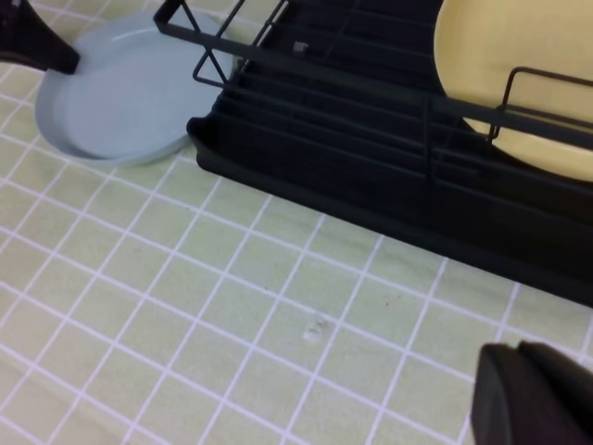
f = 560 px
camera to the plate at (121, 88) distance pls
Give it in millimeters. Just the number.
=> 560
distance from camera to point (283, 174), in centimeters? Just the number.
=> 47.8
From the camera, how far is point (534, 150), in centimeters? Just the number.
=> 40.4
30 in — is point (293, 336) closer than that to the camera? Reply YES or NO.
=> YES.
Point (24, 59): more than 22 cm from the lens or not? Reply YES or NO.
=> YES.
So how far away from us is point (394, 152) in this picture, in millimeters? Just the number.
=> 464
